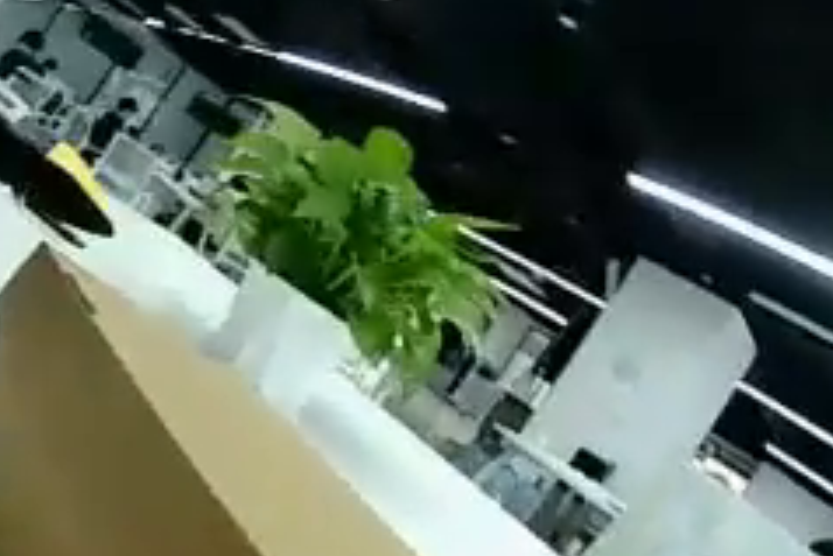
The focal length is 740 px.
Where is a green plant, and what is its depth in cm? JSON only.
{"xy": [330, 215], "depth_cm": 77.7}
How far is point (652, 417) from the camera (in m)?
5.27
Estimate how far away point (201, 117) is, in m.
5.11
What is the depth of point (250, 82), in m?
5.17
